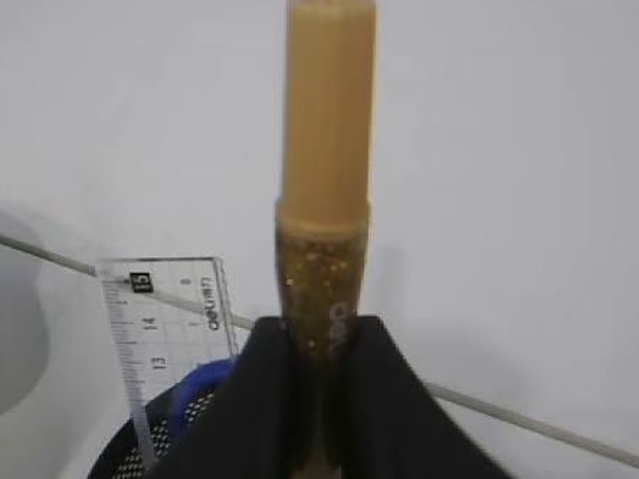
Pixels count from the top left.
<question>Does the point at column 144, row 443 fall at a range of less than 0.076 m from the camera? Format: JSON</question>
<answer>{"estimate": false}</answer>
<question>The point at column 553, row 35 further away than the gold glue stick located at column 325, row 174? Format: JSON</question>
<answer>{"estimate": true}</answer>
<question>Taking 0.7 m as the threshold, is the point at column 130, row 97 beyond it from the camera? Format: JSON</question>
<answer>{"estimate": false}</answer>
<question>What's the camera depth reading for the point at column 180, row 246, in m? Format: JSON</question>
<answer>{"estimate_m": 0.352}</answer>
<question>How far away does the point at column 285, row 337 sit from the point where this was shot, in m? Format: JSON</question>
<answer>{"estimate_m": 0.109}</answer>
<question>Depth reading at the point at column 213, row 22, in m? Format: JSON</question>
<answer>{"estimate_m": 0.494}</answer>
